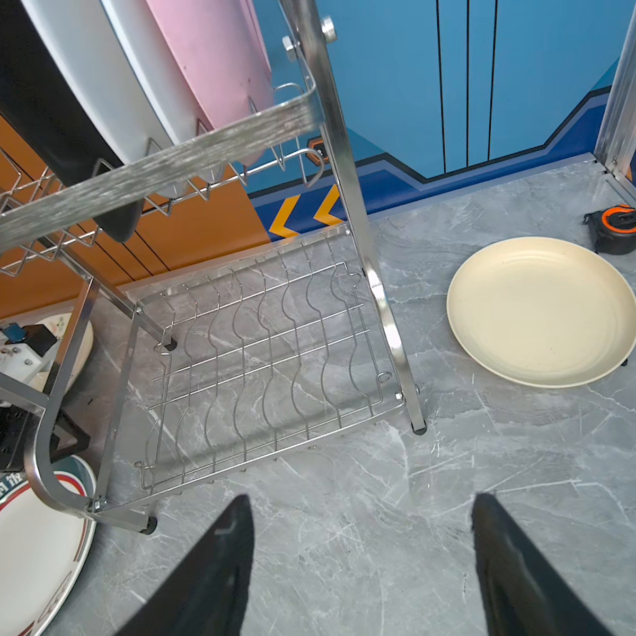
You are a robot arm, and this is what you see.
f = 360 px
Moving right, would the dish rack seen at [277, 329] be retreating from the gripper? No
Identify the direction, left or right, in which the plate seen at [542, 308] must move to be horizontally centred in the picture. Left
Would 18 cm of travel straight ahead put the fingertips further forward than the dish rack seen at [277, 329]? No
